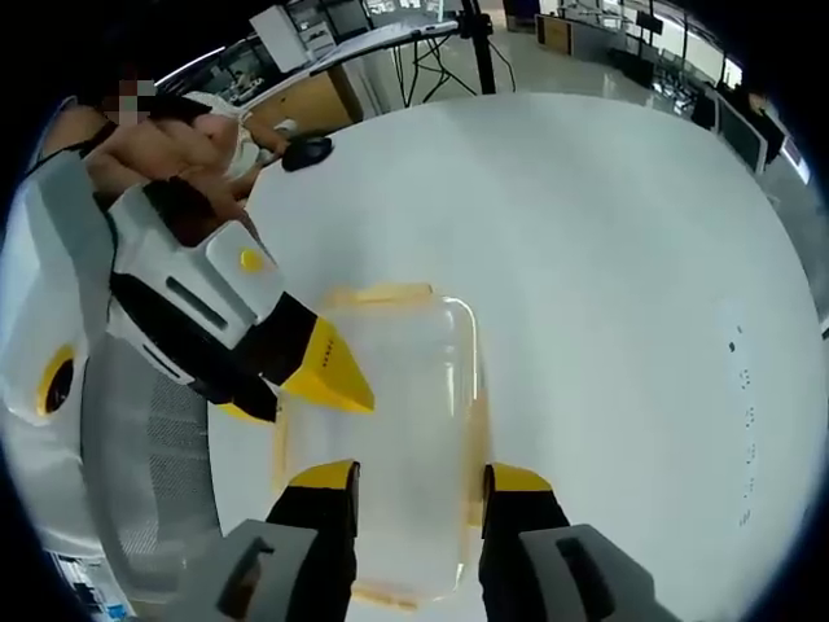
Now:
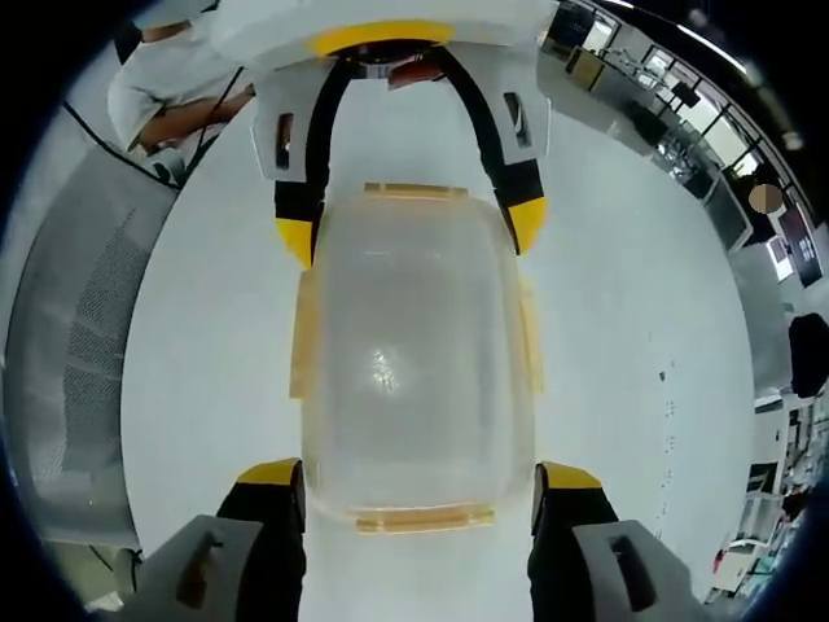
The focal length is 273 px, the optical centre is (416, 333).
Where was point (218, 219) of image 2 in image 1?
hidden
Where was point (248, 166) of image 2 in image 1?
[279, 244]
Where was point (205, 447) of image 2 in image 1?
hidden
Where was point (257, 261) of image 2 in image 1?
hidden
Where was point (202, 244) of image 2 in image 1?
hidden
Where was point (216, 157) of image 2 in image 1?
hidden
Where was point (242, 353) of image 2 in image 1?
[323, 426]
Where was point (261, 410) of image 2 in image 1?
hidden
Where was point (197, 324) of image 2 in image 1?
hidden
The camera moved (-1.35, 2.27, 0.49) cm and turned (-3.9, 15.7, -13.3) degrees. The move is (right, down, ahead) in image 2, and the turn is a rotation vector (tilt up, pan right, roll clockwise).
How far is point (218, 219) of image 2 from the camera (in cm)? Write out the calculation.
In image 1: hidden, so can't triangulate
Depth by eye ≈ 20.8 cm
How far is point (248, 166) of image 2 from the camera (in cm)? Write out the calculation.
In image 1: (279, 244)
Lens distortion: too large to triangulate
Depth by eye ≈ 23.1 cm
